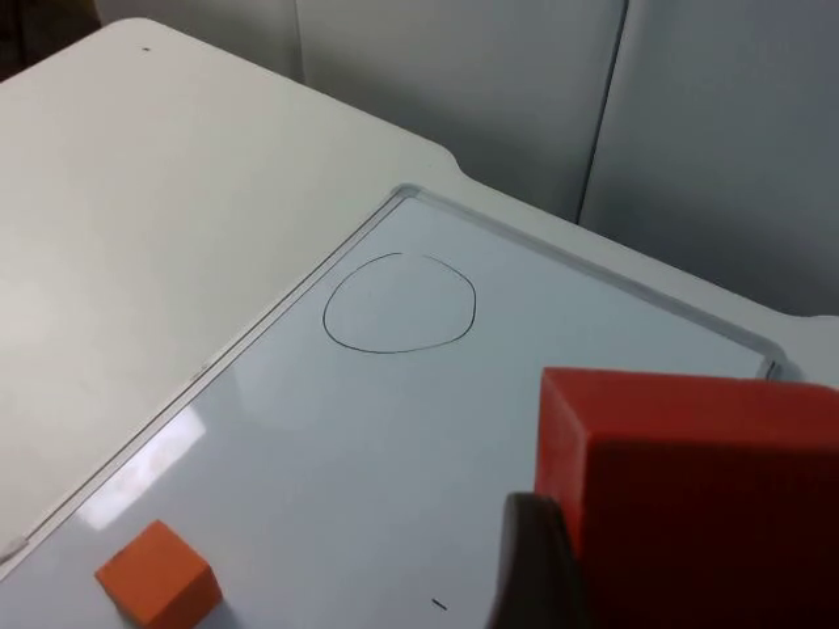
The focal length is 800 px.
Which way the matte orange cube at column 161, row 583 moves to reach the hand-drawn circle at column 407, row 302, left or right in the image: right.
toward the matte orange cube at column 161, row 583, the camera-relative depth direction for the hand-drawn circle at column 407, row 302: closer
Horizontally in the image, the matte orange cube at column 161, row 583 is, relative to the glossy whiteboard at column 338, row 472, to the left.
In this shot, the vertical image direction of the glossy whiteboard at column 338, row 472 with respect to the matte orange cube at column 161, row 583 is up.
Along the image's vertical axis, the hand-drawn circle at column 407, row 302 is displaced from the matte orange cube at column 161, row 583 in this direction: up.
